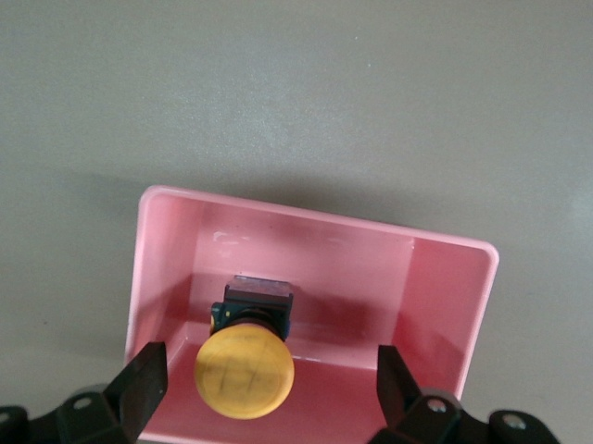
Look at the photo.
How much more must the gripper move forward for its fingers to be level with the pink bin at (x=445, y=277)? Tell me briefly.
1.7 cm forward.
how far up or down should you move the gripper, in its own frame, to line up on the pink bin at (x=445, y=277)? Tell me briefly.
The pink bin at (x=445, y=277) is 3.1 cm up.
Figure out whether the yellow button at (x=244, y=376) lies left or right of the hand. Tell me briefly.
For the yellow button at (x=244, y=376), it's left.
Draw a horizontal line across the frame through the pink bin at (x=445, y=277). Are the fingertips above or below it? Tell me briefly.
In the frame, the fingertips are below the pink bin at (x=445, y=277).
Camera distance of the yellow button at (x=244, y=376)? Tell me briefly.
Its depth is about 13.5 cm.
